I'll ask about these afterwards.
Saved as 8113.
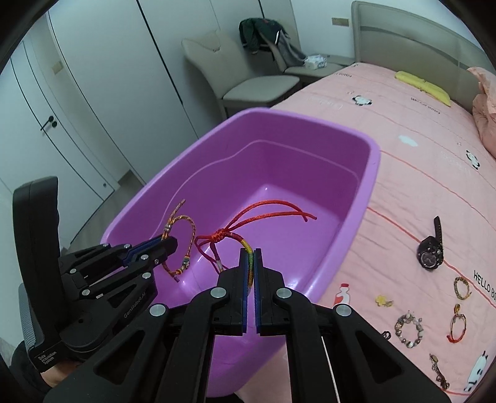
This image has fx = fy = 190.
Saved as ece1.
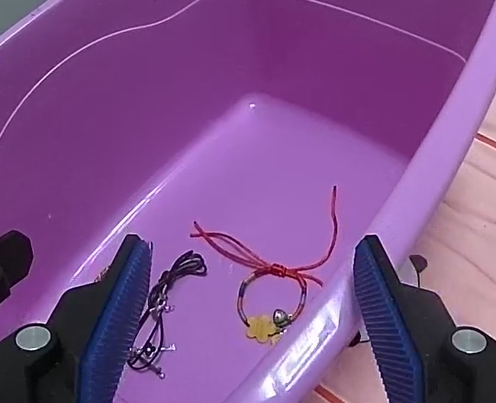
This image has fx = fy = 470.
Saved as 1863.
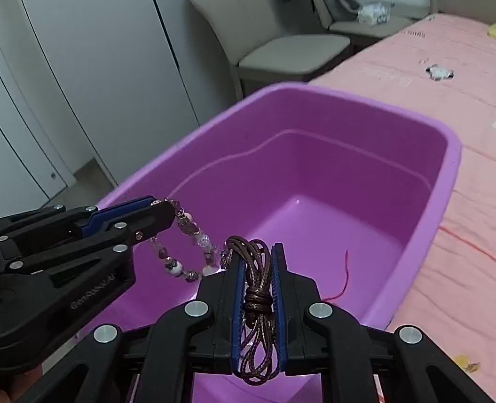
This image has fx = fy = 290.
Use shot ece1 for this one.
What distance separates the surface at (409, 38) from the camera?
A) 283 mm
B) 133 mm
A

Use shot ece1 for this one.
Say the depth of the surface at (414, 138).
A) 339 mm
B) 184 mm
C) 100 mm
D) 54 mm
A

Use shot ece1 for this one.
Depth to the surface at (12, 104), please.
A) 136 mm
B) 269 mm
B

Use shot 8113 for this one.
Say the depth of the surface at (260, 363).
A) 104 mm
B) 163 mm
A

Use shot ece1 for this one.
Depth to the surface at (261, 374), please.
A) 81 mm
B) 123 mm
B

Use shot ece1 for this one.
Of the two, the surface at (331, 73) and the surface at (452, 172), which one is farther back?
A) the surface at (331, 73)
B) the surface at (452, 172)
A

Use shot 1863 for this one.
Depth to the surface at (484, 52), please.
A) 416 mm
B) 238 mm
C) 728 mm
C

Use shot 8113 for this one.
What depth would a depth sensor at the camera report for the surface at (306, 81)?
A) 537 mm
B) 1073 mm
B

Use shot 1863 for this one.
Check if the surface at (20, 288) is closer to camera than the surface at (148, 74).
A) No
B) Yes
B

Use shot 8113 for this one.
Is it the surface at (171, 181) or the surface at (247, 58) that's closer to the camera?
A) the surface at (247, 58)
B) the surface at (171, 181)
B

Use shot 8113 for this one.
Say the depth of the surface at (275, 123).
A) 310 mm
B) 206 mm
A

